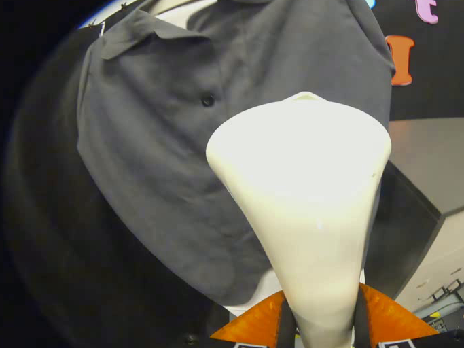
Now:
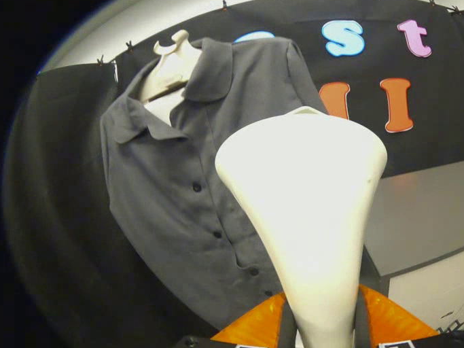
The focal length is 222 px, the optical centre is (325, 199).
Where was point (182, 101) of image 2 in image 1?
[210, 5]
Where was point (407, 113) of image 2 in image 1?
[407, 69]
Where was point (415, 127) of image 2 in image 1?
[414, 83]
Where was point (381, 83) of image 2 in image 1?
[386, 38]
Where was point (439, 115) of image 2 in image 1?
[438, 77]
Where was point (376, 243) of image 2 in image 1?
[421, 183]
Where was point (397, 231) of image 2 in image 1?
[437, 172]
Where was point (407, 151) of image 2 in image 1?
[403, 107]
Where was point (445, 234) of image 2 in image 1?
out of view
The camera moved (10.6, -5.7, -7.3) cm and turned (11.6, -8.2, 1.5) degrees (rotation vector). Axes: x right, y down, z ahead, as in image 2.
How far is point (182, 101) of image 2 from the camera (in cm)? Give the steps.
In image 1: (210, 5)
Lens distortion: too large to triangulate
Estimated depth ≈ 26.9 cm
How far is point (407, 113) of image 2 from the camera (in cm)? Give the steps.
In image 1: (407, 69)
Lens distortion: too large to triangulate
Estimated depth ≈ 104.5 cm
